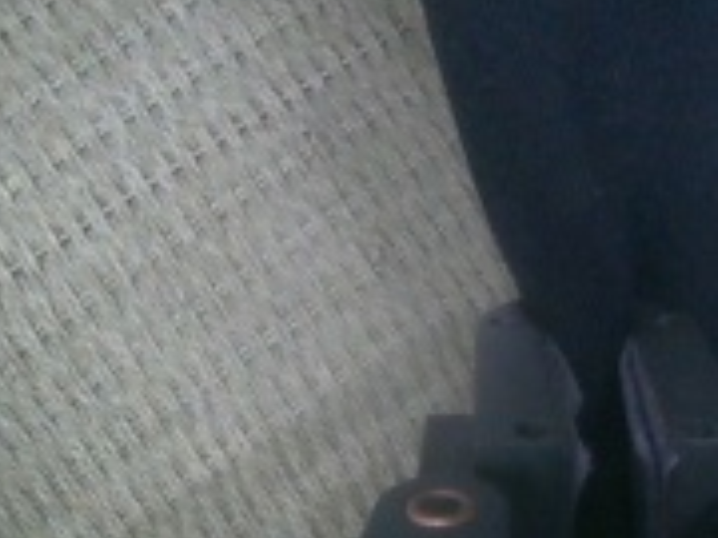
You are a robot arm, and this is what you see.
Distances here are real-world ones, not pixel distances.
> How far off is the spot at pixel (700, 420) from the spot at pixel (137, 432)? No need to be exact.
around 307 mm
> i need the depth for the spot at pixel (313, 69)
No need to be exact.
around 342 mm
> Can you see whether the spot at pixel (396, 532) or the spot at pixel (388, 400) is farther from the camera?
the spot at pixel (388, 400)
